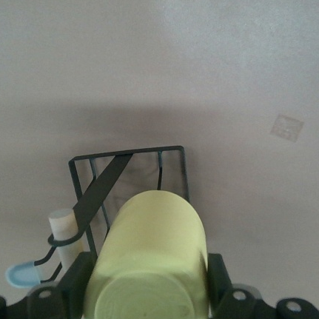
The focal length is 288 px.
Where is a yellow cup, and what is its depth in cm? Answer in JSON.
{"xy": [150, 268], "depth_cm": 12.3}
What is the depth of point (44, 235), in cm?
37.0
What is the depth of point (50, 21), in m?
0.289
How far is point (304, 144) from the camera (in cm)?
31.0
